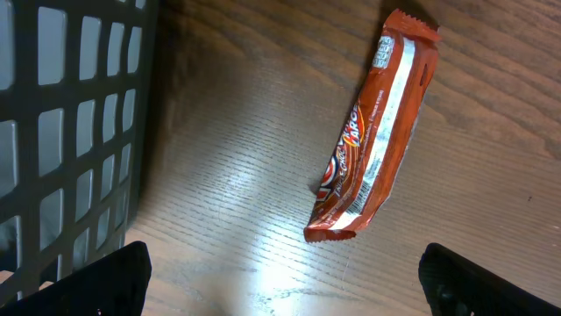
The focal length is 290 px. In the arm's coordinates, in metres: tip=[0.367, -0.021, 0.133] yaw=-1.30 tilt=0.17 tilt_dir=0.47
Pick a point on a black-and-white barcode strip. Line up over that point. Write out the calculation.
Black-and-white barcode strip: pixel (380, 144)
Where the gripper would land: (287, 149)
Gap right in the picture ≈ 0.064 m
Gap up in the picture ≈ 0.013 m
Picture right, in the arm's axes = (cos(yaw), sin(yaw)) = (cos(-1.30), sin(-1.30)) = (0.267, -0.964)
Picture up, in the arm's axes = (-sin(yaw), cos(yaw)) = (0.964, 0.267)
Move = gap right · picture right + gap up · picture up = 0.064 · (0.267, -0.964) + 0.013 · (0.964, 0.267) = (0.030, -0.058) m
Goal = tip + move = (0.367, -0.021) + (0.030, -0.058) = (0.397, -0.079) m
Length of the move = √(0.030² + (-0.058)²) = 0.065 m
Lined up before the move (within 0.02 m)? 0.065 ≥ 0.02, so no
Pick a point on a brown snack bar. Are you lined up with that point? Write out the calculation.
Brown snack bar: pixel (357, 183)
Where the gripper would land: (287, 149)
Gap right in the picture ≈ 0.051 m
Gap up in the picture ≈ -0.016 m
Picture right, in the arm's axes = (cos(yaw), sin(yaw)) = (cos(-1.30), sin(-1.30)) = (0.267, -0.964)
Picture up, in the arm's axes = (-sin(yaw), cos(yaw)) = (0.964, 0.267)
Move = gap right · picture right + gap up · picture up = 0.051 · (0.267, -0.964) + (-0.016) · (0.964, 0.267) = (-0.002, -0.053) m
Goal = tip + move = (0.367, -0.021) + (-0.002, -0.053) = (0.365, -0.074) m
Length of the move = √((-0.002)² + (-0.053)²) = 0.053 m
Lined up (within 0.02 m)? 0.053 ≥ 0.02, so no
